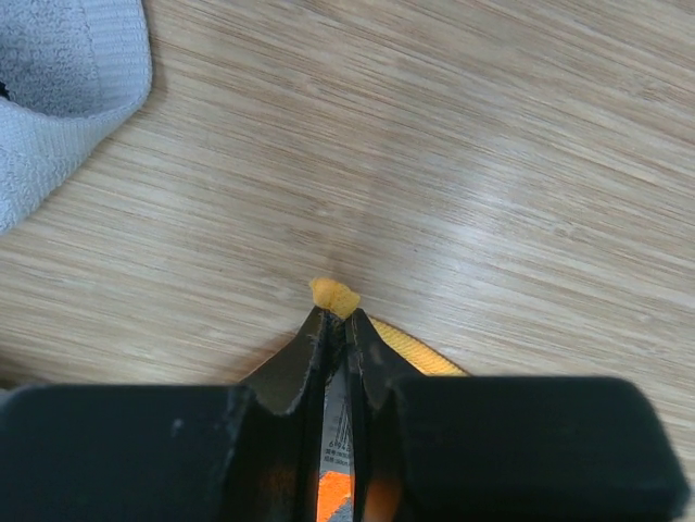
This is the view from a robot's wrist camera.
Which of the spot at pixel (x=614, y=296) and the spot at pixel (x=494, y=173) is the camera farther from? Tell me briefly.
The spot at pixel (x=614, y=296) is further.

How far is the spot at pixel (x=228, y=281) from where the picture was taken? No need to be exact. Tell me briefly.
It's roughly 146 mm from the lens.

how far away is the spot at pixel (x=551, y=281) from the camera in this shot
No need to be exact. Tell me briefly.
Estimated at 149 mm.

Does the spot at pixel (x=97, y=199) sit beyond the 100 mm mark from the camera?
yep

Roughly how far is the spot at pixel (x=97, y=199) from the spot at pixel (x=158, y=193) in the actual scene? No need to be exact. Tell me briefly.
It comes to 19 mm.

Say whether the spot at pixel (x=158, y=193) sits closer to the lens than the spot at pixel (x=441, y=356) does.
yep

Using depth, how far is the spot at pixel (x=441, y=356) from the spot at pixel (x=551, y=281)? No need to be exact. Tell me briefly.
Around 48 mm, point to point.

